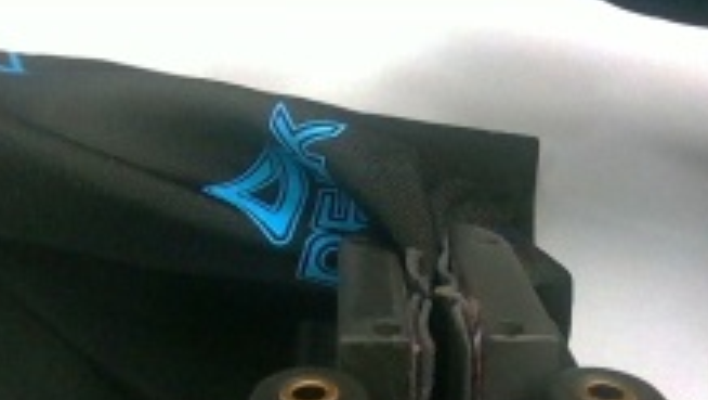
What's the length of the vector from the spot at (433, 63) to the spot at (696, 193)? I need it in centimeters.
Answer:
roughly 12.0 centimeters
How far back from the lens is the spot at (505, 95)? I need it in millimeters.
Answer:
Roughly 302 millimeters.
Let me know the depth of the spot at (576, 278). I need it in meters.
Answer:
Maybe 0.251 meters.
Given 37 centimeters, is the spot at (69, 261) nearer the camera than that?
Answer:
Yes.
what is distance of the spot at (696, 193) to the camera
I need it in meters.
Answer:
0.275 meters.
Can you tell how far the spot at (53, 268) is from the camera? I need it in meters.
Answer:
0.230 meters from the camera.
